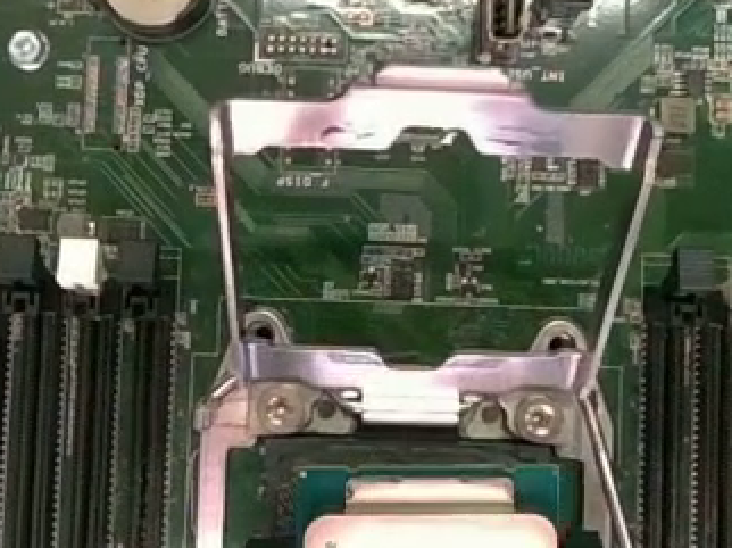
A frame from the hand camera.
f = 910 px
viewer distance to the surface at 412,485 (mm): 155
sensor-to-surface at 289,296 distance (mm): 169
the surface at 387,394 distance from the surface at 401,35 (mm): 67
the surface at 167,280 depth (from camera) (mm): 168
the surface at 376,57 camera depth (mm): 169
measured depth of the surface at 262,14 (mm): 169
